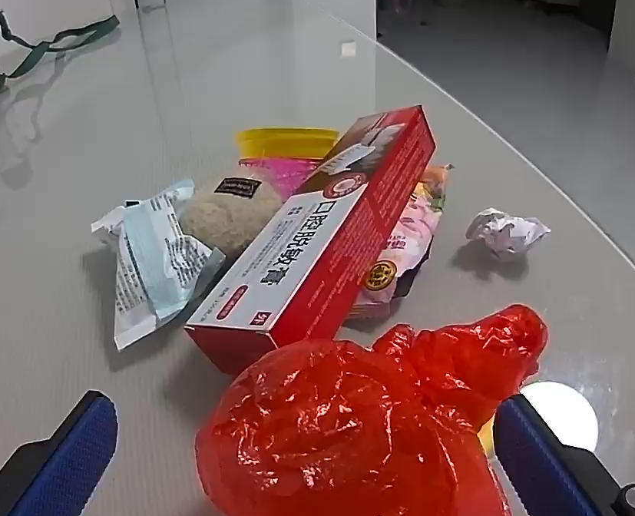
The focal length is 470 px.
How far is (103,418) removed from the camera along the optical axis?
0.097 meters

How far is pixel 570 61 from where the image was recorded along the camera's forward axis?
2.699m

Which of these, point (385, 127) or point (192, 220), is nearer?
point (192, 220)

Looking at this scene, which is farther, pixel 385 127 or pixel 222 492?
pixel 385 127

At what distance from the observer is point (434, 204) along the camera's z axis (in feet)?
0.974

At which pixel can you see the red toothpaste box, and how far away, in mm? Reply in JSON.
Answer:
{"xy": [318, 231], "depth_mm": 225}

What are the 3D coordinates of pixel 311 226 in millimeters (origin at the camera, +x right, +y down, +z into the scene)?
(-3, -15, 231)

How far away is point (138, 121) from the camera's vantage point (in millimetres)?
455

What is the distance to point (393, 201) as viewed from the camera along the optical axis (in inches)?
10.52

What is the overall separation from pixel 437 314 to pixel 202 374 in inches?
5.04

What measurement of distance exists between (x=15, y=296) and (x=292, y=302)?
0.214 meters

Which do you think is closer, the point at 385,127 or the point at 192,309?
the point at 192,309

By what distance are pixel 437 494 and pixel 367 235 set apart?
15.6cm

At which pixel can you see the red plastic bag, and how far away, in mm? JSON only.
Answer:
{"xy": [360, 473], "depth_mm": 103}

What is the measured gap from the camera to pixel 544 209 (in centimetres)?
31.3

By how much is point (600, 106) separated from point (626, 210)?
1.024 m

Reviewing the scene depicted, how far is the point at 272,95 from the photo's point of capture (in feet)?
1.552

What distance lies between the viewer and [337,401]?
4.69 inches

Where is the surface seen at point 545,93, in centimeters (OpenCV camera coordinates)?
(124.7, -90.0, 225.1)
